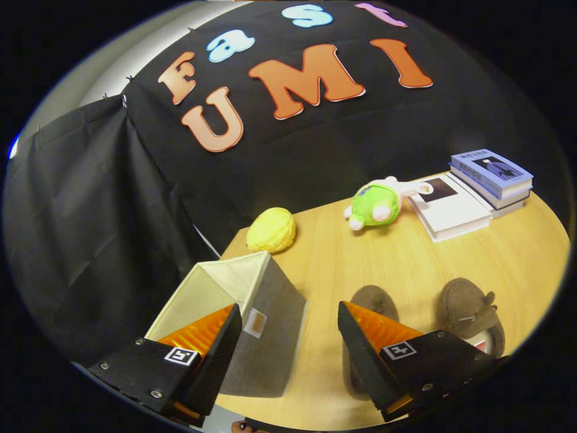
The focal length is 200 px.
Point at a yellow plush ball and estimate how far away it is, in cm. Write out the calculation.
Location: (271, 230)
Edge pixels: (249, 227), (295, 232)
Apparent size = √((295 − 249)² + (232 − 227)²) = 46 px
Real size ≈ 13.6 cm
Depth = focal length × real size / apparent size = 200 × 13.6 / 46 = 59.1 cm
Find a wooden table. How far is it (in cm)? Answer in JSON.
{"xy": [408, 264], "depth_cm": 32.4}
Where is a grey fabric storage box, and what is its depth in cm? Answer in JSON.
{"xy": [263, 328], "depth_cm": 22.0}
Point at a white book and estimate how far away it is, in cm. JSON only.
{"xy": [450, 210], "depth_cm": 32.5}
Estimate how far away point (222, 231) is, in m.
1.043
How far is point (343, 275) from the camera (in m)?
0.391
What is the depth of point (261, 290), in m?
0.242
